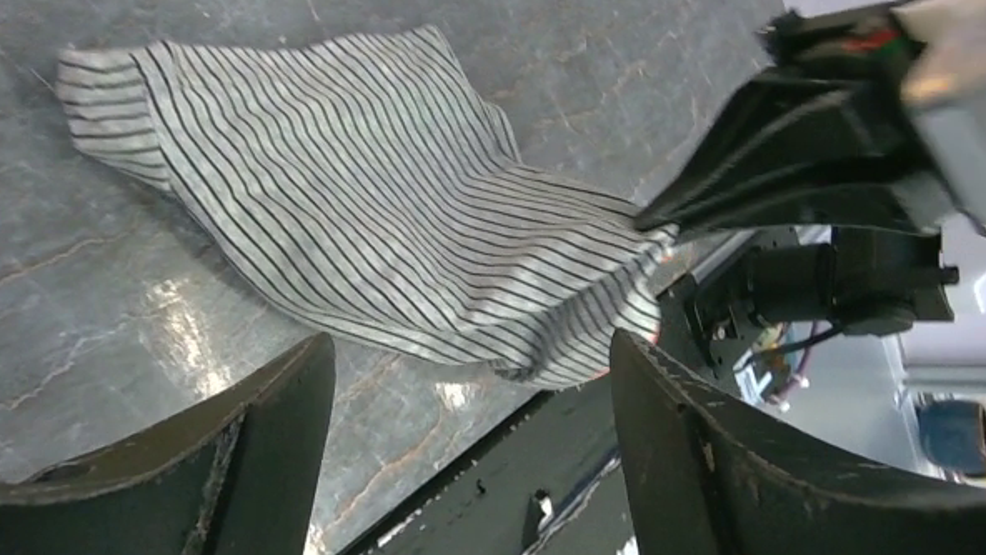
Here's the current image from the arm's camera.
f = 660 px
- After a 20 cm push forward along its pointing axis, is the end effector still shy of the striped garment located at (347, 169)? Return a boolean.
- False
- How far left or right of the fingertips is the striped garment located at (347, 169) in cm? A rough figure will do.
- Left by 6 cm.
